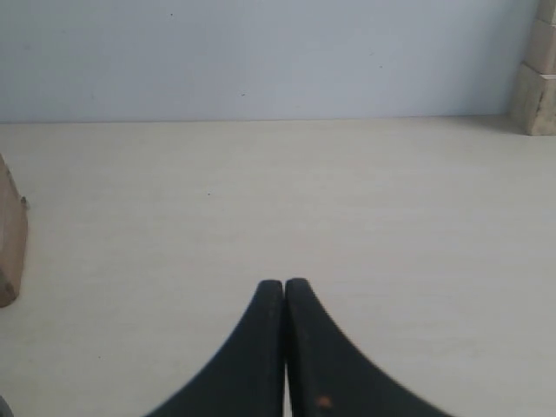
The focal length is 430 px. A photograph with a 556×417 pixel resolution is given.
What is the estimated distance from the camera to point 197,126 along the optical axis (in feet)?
2.234

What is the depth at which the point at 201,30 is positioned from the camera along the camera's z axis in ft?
2.035

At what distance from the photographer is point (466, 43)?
0.599m

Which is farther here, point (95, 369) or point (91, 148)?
point (91, 148)

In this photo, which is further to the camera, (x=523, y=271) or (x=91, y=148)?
(x=91, y=148)

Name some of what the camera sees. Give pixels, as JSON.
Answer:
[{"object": "box", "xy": [10, 244]}]

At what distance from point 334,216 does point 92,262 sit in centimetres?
24.8

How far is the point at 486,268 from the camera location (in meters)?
0.385

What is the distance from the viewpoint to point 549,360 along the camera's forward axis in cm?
30.5

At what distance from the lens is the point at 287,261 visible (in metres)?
0.405

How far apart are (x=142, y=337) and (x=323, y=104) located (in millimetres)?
448

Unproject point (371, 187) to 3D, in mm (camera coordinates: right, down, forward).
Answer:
(112, -6, 506)

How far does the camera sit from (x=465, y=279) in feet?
1.227

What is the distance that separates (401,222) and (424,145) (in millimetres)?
186

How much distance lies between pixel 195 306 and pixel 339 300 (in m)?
0.122

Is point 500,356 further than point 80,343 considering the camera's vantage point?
No

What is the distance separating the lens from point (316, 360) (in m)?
0.077

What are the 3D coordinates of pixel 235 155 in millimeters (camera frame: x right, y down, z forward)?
(-57, -51, 593)
